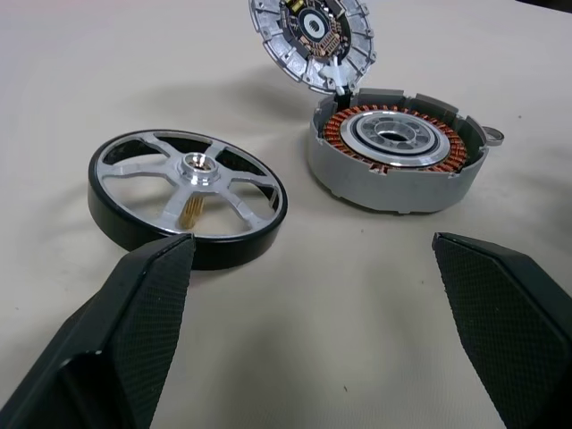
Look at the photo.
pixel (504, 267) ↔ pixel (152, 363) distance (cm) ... 7.5
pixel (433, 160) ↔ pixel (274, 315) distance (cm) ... 11.2
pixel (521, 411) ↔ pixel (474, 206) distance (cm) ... 13.8
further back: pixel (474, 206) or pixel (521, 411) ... pixel (474, 206)
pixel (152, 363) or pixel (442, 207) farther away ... pixel (442, 207)
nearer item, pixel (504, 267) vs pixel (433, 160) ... pixel (504, 267)
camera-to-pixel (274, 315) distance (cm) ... 13.3
